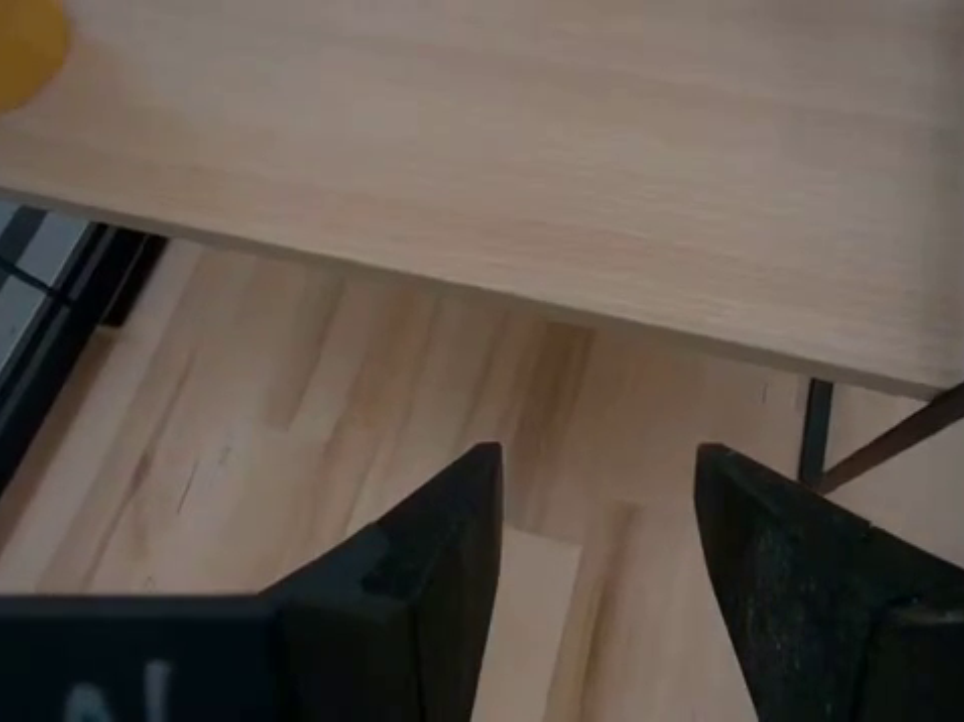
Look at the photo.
| the stand at (505, 178) lateral position vs fingertips | left by 2.6 centimeters |
| Up or down in image to aim the gripper at the stand at (505, 178) | up |
| the stand at (505, 178) ahead of fingertips along the approach axis | 12.7 centimeters |
